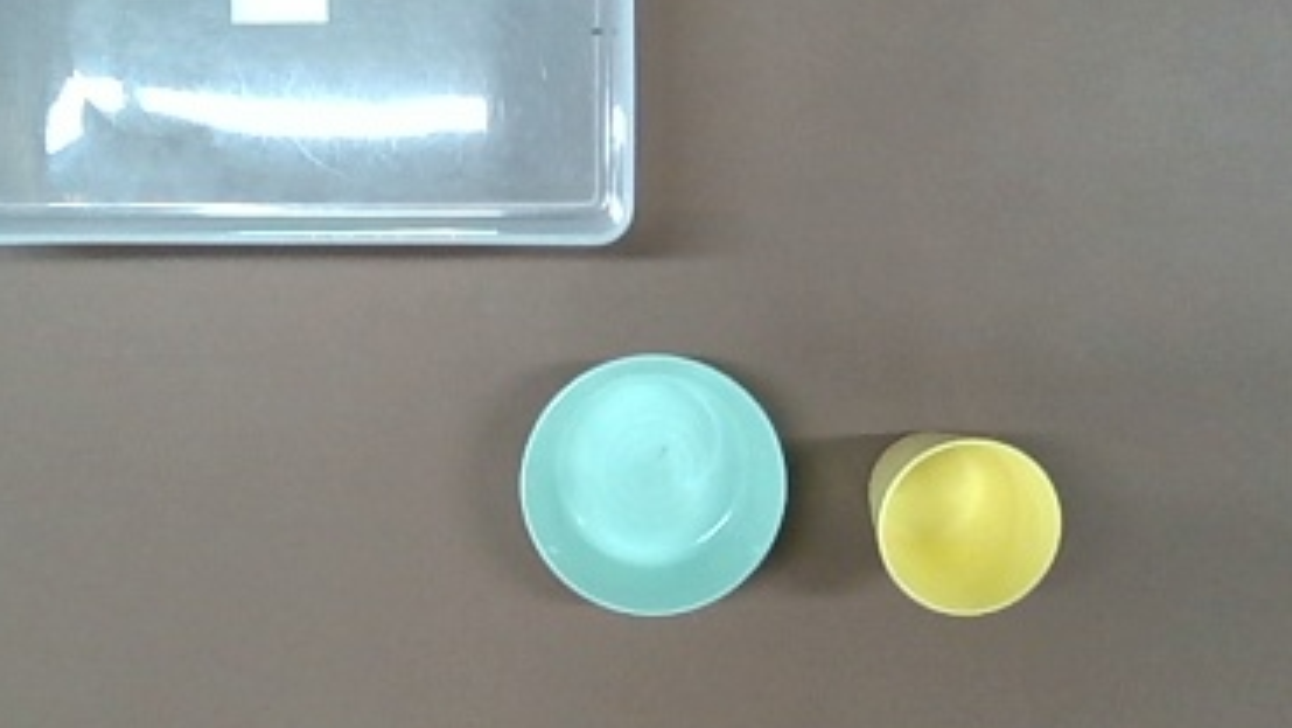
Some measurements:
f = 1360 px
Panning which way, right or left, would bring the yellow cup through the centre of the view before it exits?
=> right
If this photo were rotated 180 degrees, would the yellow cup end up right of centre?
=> no
